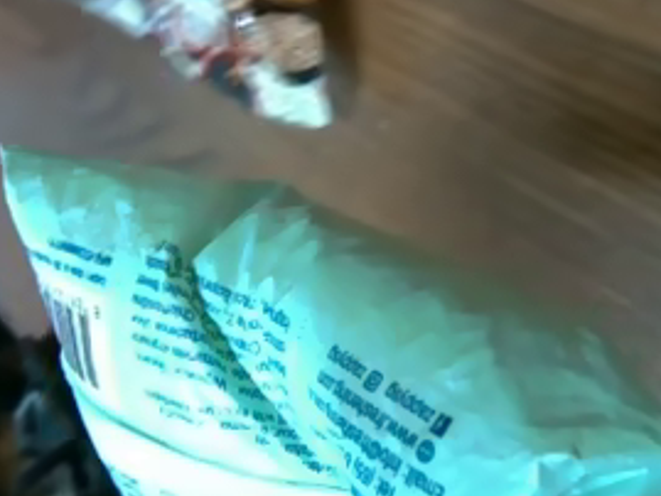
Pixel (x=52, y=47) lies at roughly 385mm from the camera.
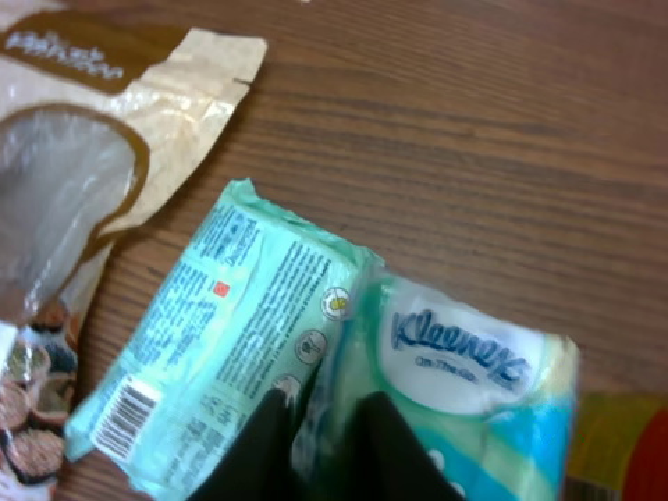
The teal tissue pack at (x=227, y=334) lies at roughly 176mm from the camera.
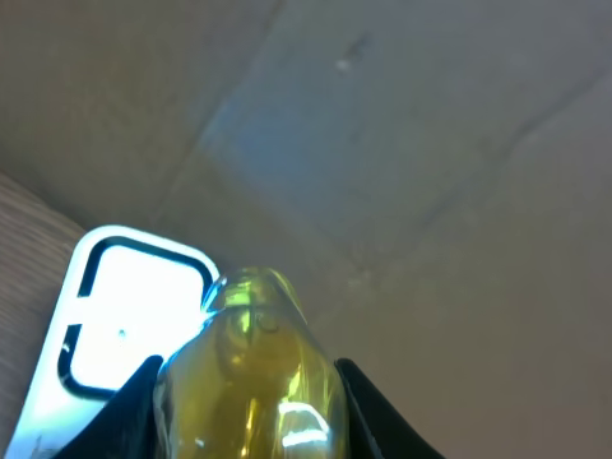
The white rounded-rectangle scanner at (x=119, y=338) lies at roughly 200mm from the camera.
